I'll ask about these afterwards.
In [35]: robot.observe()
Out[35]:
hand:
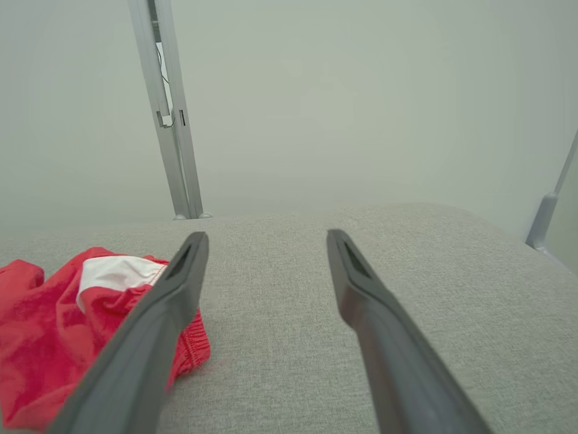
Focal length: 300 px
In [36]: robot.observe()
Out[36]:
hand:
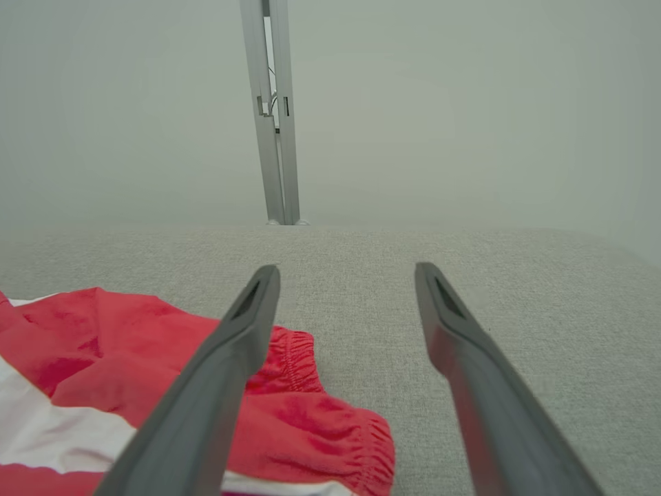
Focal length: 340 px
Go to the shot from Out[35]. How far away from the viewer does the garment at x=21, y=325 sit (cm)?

Maybe 18.4 cm.

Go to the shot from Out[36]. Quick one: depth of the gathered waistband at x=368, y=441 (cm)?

Depth: 13.6 cm.

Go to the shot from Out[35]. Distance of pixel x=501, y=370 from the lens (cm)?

Close to 23.7 cm.

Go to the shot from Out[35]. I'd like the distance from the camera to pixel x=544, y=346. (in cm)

Around 25.8 cm.

